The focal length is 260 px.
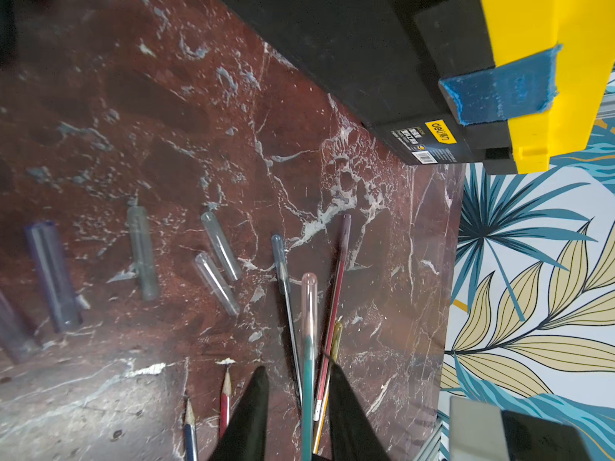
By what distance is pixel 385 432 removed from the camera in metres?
0.42

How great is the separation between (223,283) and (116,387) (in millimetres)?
75

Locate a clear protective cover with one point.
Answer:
[309,304]

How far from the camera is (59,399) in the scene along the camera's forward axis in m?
0.12

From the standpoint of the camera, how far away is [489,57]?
146 mm

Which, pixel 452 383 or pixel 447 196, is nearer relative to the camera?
pixel 447 196

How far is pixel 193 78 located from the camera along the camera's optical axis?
153 mm

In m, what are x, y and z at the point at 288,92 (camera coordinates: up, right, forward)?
(0.106, -0.016, 0.211)

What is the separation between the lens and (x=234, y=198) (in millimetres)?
181

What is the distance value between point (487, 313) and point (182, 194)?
75.9 cm

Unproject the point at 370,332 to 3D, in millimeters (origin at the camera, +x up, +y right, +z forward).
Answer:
(-129, 85, 354)

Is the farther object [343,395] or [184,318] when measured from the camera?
[184,318]

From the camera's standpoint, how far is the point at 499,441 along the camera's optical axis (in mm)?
106

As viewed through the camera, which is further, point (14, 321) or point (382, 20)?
point (382, 20)

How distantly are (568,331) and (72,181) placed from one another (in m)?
0.83

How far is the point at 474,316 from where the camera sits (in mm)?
677

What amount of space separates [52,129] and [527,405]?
87.4 centimetres

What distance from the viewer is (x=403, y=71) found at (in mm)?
192
